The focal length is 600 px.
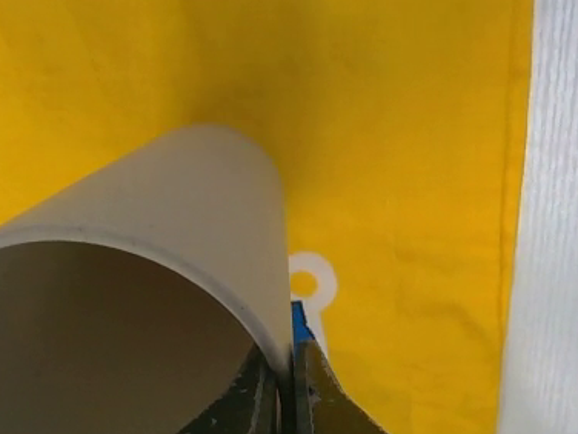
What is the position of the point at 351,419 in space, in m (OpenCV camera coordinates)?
(0.010, 0.031, 0.091)

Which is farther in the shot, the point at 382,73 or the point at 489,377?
the point at 489,377

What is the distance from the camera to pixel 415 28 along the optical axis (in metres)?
0.225

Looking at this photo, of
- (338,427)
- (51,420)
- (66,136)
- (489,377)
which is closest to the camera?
(338,427)

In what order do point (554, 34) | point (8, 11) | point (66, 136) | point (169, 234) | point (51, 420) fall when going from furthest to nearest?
point (66, 136) → point (8, 11) → point (554, 34) → point (51, 420) → point (169, 234)

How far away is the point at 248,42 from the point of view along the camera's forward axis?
0.236m

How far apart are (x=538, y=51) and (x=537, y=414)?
0.187m

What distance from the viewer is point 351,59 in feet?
0.764

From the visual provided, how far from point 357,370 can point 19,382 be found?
0.608 ft

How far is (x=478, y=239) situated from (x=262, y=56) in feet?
0.392

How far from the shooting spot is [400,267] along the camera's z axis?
272mm

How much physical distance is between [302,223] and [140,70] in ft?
0.303

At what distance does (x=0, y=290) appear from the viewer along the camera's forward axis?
0.502 ft

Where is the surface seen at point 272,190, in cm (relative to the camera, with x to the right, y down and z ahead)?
(-0.6, -1.0, 23.0)

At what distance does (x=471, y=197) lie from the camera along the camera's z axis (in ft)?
0.827

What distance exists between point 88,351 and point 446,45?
16.4 cm

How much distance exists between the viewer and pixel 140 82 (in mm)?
250

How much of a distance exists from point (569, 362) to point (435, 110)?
14.6 centimetres

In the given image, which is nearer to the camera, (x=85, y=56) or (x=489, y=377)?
(x=85, y=56)

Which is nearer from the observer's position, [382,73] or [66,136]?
[382,73]

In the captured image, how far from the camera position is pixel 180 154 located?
0.195 m

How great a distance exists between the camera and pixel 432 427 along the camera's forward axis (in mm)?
316

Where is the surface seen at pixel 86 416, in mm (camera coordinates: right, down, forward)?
(-56, 55, 164)
